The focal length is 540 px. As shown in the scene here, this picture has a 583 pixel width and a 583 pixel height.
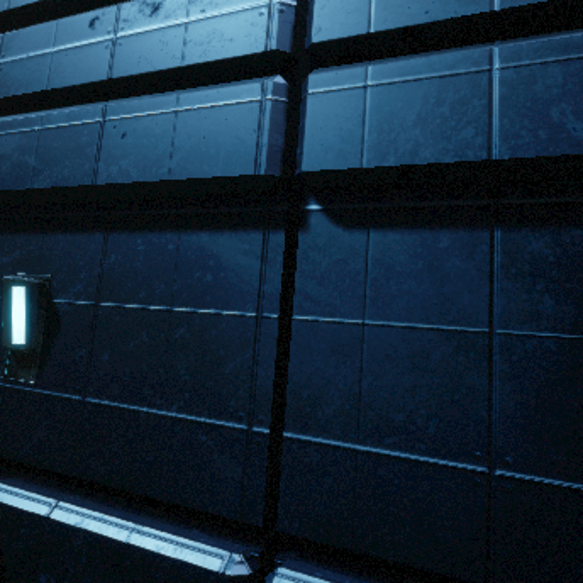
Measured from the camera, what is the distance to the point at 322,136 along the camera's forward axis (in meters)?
3.47

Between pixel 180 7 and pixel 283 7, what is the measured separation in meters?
0.94

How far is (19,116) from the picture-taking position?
15.8 ft

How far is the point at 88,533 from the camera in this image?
154 inches

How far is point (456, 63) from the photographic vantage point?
3153 millimetres

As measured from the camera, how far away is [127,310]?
425 cm

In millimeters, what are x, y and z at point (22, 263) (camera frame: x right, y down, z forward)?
(-2429, -267, 4810)

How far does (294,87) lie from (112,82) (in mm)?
1621

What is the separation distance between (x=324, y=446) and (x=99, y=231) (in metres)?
2.53

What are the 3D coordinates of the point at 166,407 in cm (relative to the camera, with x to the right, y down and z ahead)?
(-91, 82, 401)

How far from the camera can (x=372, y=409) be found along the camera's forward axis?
3400 millimetres

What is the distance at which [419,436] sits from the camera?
3273 mm

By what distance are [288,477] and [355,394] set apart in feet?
2.26

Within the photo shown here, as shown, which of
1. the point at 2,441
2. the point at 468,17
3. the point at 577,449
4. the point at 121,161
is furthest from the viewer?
the point at 2,441

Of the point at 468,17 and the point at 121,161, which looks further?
the point at 121,161

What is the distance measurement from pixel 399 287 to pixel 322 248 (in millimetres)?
574

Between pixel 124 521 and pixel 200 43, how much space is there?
352cm

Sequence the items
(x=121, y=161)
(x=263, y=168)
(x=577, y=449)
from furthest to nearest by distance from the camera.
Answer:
(x=121, y=161)
(x=263, y=168)
(x=577, y=449)

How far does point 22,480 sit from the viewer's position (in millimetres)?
4578

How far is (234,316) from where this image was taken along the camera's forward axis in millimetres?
3855

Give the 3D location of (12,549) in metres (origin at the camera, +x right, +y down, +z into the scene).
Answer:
(-2.08, 1.90, 4.19)

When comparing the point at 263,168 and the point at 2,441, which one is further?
the point at 2,441

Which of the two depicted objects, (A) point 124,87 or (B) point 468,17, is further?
(A) point 124,87
